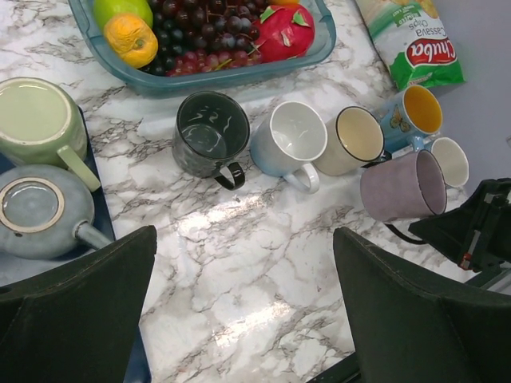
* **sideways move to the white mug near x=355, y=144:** right by 16.2 cm
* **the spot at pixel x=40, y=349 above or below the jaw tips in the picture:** below
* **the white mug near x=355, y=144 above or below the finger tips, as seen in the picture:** above
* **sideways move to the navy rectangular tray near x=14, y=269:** left by 26.1 cm
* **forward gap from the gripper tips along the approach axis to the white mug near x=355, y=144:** 29.9 cm
